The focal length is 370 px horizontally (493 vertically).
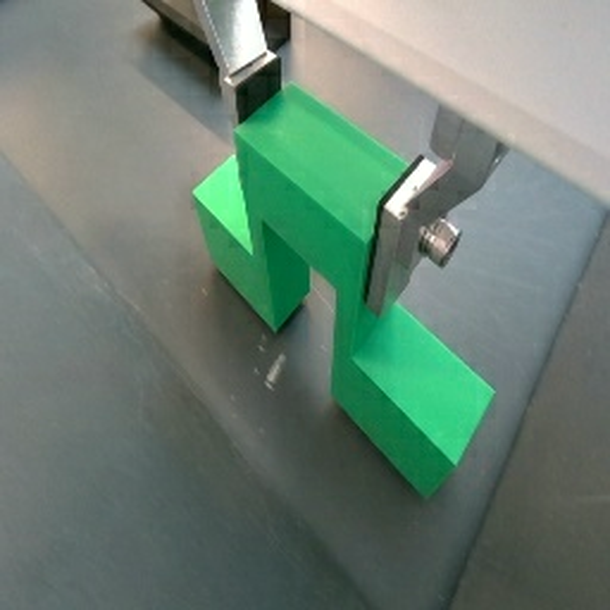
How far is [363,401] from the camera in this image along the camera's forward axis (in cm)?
17.3

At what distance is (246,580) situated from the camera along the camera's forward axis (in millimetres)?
138

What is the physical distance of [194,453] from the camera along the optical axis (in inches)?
6.50

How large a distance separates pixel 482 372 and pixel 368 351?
0.292 feet

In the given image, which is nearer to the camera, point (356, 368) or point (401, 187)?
point (401, 187)

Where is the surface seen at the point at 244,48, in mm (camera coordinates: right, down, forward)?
(-20, -71, 137)

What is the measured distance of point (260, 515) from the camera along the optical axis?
0.520 ft

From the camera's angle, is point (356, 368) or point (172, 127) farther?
point (172, 127)

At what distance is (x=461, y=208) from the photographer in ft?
0.845

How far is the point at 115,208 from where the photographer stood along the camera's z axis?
26.3cm

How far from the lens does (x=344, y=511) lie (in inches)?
7.19

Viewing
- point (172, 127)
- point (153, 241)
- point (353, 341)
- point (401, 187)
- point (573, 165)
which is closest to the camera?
point (573, 165)

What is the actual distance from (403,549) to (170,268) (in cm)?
18.3

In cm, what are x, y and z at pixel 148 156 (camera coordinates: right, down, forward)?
(-11.5, -8.6, 28.4)

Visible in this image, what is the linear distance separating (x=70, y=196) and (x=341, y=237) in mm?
236

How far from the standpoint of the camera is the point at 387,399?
156 millimetres

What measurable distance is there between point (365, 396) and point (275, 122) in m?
0.096

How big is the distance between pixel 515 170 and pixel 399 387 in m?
0.193

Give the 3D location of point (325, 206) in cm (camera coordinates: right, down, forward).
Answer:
(0.9, -2.4, 12.3)

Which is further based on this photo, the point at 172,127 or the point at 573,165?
the point at 172,127

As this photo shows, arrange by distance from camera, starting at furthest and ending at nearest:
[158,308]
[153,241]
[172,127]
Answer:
[172,127], [153,241], [158,308]

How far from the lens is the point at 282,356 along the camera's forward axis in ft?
0.709

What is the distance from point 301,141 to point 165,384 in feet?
0.375
